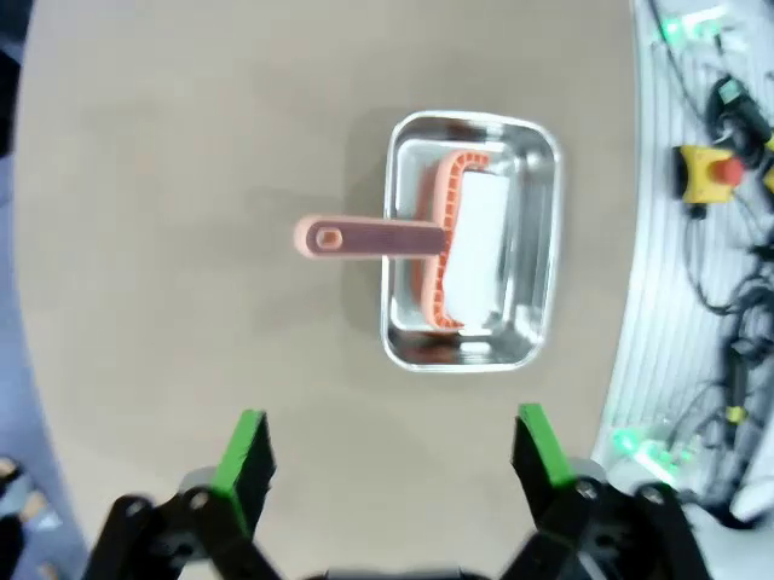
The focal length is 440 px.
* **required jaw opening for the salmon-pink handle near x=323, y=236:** 23 mm
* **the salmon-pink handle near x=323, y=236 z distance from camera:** 243 mm
